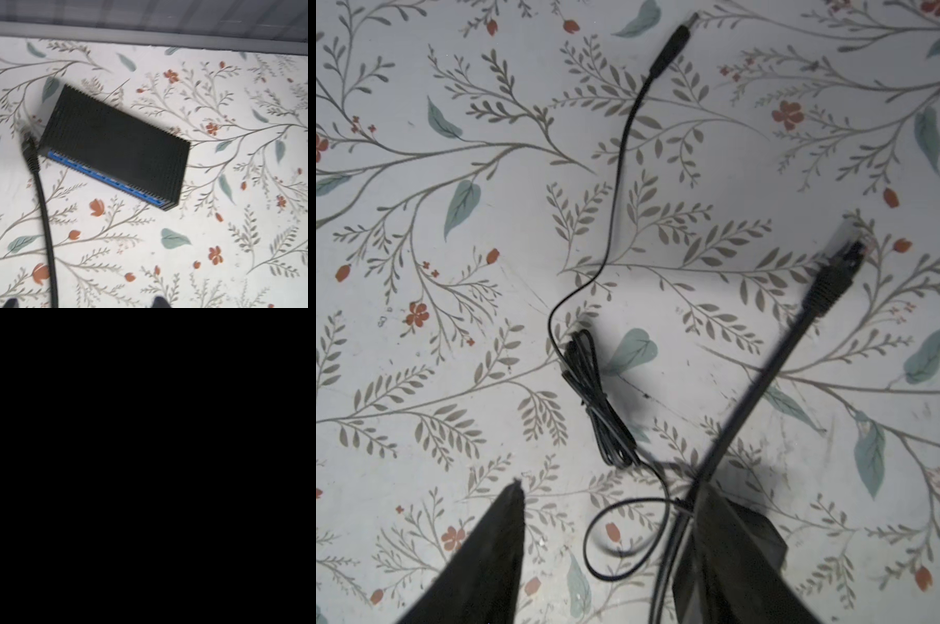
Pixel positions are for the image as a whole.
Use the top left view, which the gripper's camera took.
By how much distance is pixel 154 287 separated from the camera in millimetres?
264

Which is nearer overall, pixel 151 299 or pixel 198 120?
pixel 151 299

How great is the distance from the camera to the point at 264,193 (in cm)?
35.5

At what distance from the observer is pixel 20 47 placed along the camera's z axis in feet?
0.924

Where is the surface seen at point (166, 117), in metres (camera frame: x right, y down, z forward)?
(0.011, -0.039, 0.333)

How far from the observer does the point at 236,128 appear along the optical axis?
371mm

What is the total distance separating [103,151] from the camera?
0.257m

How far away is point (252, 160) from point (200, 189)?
81mm

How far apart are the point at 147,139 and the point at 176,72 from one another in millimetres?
120

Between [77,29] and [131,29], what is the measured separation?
81mm

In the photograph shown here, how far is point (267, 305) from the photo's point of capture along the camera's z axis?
1.012 ft

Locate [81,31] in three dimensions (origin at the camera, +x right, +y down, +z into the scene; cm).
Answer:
(-9.0, -14.1, 33.6)

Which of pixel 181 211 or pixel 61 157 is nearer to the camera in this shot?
pixel 61 157

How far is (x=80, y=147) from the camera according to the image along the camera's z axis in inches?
9.73

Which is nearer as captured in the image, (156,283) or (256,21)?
(156,283)

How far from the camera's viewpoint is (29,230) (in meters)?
0.230

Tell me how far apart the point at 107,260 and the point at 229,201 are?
0.490 feet

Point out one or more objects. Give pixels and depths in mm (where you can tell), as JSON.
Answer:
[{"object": "switch", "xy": [113, 134], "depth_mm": 266}, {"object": "black cable", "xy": [49, 250]}]
